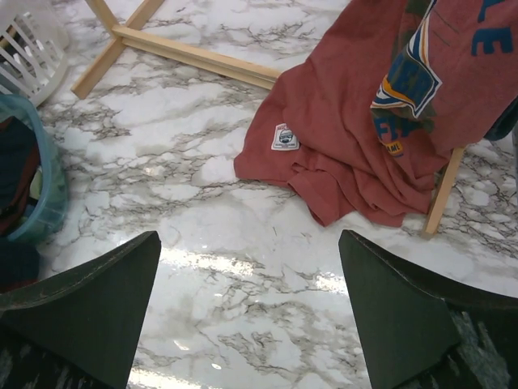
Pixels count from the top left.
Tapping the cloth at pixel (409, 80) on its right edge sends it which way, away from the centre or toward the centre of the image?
toward the centre

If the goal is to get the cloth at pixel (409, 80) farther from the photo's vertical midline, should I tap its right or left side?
left

